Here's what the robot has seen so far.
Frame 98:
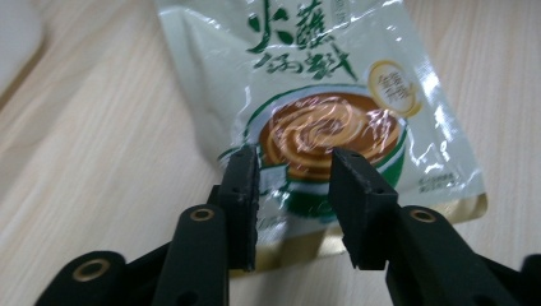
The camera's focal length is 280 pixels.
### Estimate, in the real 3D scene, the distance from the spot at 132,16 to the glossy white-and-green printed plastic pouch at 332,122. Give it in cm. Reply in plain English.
Looks like 13.2 cm.

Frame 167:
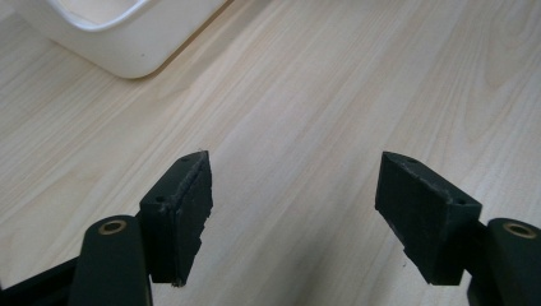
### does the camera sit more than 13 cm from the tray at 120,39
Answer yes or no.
Yes.

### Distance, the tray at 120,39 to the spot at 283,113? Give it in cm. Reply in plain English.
Best guess: 10.8 cm.

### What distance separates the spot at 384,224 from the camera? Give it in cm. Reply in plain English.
14.0 cm or so.

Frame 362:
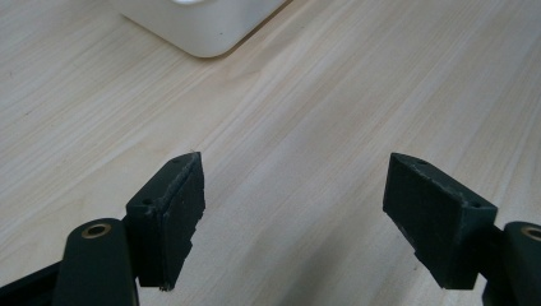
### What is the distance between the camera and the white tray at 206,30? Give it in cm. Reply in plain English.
Maybe 17.5 cm.

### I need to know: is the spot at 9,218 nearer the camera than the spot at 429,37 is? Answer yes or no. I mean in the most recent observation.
Yes.

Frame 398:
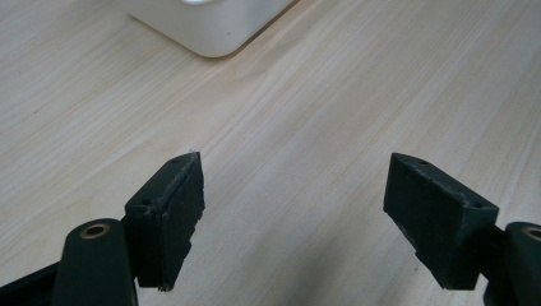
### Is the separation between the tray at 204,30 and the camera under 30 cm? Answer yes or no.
Yes.

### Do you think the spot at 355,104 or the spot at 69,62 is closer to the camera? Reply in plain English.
Should be the spot at 355,104.

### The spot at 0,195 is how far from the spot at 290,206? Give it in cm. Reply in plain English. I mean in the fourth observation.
About 17.4 cm.

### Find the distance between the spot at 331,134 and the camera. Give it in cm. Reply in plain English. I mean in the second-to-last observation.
It's about 16.2 cm away.

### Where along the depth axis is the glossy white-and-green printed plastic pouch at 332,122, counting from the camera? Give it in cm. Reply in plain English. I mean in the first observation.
Looks like 11.5 cm.

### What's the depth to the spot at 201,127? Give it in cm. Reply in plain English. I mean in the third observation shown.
Looks like 17.4 cm.

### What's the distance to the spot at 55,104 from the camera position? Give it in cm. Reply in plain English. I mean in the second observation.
Approximately 19.9 cm.

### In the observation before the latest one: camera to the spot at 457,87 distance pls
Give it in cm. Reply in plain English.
It's roughly 16.9 cm from the lens.

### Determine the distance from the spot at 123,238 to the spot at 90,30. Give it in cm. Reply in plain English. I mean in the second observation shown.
Around 14.3 cm.

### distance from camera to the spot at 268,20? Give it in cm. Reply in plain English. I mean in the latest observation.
It's 20.3 cm away.

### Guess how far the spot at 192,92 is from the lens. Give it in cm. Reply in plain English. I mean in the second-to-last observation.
Roughly 18.9 cm from the viewpoint.

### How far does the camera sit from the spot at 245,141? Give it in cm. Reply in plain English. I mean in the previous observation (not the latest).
Approximately 16.6 cm.

